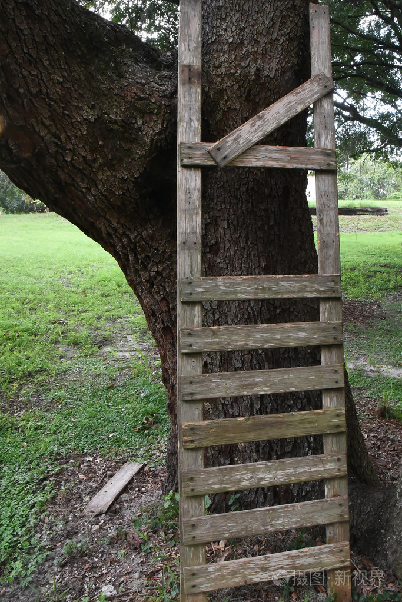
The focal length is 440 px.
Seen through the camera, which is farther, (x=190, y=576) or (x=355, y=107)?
(x=355, y=107)

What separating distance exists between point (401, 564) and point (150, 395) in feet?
10.1

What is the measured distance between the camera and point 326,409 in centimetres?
264

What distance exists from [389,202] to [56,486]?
86.1 feet

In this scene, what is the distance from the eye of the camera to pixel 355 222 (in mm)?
20172

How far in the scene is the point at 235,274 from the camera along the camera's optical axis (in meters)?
2.87

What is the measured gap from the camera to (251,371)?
2.52m

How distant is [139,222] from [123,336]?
4.45m

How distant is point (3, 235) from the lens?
15578mm

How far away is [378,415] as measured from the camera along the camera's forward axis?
4.63m

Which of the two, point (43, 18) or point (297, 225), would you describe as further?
point (297, 225)

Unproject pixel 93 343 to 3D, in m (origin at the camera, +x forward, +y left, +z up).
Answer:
(6.97, 1.70, -0.67)

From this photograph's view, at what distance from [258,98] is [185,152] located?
2.30ft

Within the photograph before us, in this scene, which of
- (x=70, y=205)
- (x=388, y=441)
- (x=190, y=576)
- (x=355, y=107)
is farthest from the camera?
(x=355, y=107)

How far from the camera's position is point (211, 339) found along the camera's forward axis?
2467 mm

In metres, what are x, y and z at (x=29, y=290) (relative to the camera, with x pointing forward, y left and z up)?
(9.06, 3.51, 0.20)

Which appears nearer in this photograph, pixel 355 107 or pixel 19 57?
pixel 19 57

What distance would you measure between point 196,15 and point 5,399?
440 centimetres

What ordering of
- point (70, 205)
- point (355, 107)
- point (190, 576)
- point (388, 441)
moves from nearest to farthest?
point (190, 576) < point (70, 205) < point (388, 441) < point (355, 107)

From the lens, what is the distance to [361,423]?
4.45 metres

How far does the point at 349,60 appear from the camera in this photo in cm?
846

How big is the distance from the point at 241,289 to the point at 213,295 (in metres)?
0.16

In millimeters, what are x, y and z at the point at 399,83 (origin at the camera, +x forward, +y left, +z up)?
(8352, -3741, 4107)
